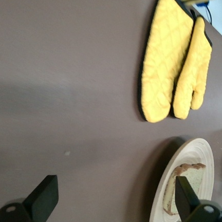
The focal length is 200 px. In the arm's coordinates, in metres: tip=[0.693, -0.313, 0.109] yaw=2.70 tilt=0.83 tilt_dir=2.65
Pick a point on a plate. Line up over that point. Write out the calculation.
Plate: pixel (203, 153)
Where the gripper would land: (51, 157)
Offset right in the image ≈ 0.381 m
Offset up in the image ≈ -0.090 m (measured parallel to the ground, though from here the point appears above the landing spot)
Image right, in the arm's axes = (cos(yaw), sin(yaw)) = (cos(2.70), sin(2.70)) = (-0.904, 0.427)
Image up, in the arm's axes = (-sin(yaw), cos(yaw)) = (-0.427, -0.904)
Move = offset right × image right + offset up × image up = 0.381 × (-0.904, 0.427) + (-0.090) × (-0.427, -0.904) = (-0.306, 0.244) m
New position = tip + move = (0.693, -0.313) + (-0.306, 0.244) = (0.387, -0.069) m
Length of the move = √((-0.306)² + 0.244²) = 0.391 m
Lined up before the move (within 0.02 m)? 0.391 ≥ 0.02, so no
